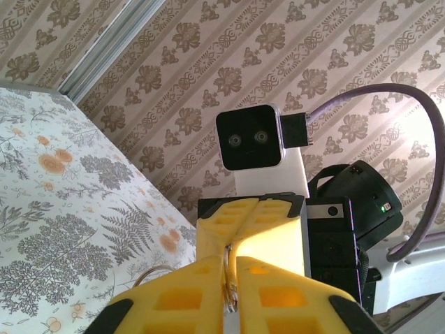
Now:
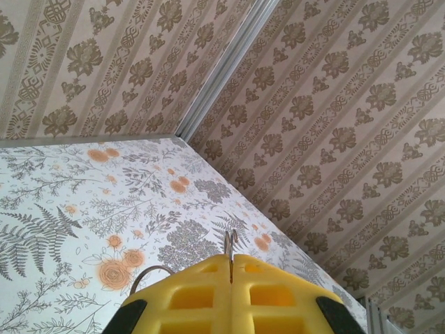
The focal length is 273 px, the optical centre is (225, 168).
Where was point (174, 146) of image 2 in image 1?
[54, 105]
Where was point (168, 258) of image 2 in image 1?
[15, 286]
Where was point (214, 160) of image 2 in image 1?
[114, 132]
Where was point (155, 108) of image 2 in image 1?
[23, 43]
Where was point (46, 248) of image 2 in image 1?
out of view
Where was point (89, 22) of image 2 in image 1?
out of view
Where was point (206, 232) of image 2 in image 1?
[92, 232]
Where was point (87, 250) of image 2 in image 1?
out of view
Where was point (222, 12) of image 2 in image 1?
out of view
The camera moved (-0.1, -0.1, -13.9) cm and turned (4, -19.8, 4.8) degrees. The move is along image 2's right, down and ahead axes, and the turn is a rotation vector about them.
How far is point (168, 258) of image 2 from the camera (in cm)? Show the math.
Same point in image 1: (15, 286)
Lens distortion: small
Corrected for the turn = (15, 286) rotated by (-4, 19.8, -4.8) degrees = (143, 299)
Shift in y = 299 - 258 = 41 px
Pixels from centre = 299 - 168 = 131 px
Depth = (focal length * move down - pixels from centre * move ahead) / shift = (273 * (-0.1) - 131 * (-13.9)) / 41 = (-27.3 - (-1820.9)) / 41 = 1793.6 / 41 = 43.7 cm
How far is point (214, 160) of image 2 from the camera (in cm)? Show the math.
Same point in image 1: (114, 132)
Lens distortion: small
Corrected for the turn = (114, 132) rotated by (-4, 19.8, -4.8) degrees = (213, 158)
Shift in y = 158 - 160 = -2 px, too small to triangulate
Estimated depth: about 89.6 cm
